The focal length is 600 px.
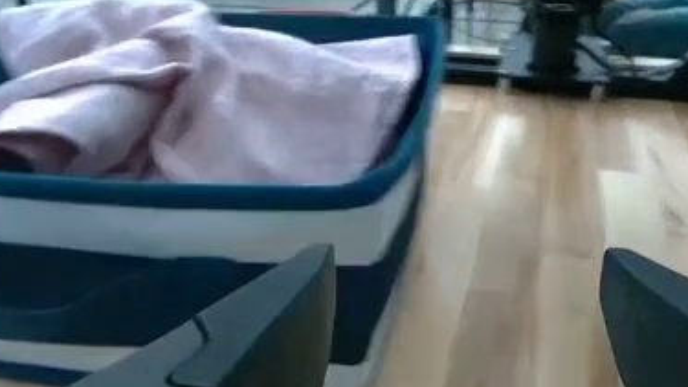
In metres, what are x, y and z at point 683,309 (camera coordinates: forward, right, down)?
(0.074, 0.045, 0.015)

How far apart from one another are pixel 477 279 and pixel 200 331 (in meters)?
0.27

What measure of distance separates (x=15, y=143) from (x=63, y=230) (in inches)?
1.63

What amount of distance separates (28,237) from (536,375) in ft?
0.75

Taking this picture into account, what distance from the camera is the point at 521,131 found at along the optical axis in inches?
19.54

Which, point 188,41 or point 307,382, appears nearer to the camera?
point 307,382

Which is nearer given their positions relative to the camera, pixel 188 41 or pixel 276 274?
pixel 276 274

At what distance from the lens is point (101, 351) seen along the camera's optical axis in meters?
0.30

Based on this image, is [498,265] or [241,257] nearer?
[241,257]

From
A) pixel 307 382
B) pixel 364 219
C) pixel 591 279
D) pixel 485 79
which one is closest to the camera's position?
pixel 307 382

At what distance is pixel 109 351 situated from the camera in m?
0.30

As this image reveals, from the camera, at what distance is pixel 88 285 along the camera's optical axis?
0.28m

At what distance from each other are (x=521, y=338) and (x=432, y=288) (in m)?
0.06

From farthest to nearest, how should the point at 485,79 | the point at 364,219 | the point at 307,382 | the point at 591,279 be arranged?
the point at 485,79 → the point at 591,279 → the point at 364,219 → the point at 307,382

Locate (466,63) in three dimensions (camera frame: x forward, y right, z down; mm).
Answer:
(640, 136, -143)

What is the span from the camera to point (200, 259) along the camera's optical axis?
25.4 cm

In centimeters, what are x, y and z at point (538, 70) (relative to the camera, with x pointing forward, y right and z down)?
(60.4, 20.6, -13.0)

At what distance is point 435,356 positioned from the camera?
285 mm

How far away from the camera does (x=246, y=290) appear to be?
3.47 inches

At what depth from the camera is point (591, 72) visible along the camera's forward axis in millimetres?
582

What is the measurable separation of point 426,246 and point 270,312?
0.953 ft

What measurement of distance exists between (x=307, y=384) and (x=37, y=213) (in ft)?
0.66

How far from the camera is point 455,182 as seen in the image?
42.9 centimetres
